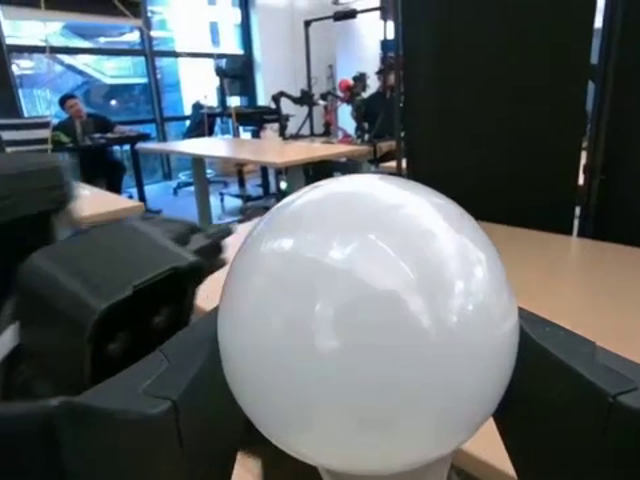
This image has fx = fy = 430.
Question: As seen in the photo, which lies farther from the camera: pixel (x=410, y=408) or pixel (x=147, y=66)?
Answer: Pixel (x=147, y=66) is the farther one.

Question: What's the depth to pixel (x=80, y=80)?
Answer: I'd estimate 385.1 cm.

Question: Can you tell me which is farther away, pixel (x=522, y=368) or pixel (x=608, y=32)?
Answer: It would be pixel (x=608, y=32).

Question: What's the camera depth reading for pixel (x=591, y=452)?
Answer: That's 6.2 cm.

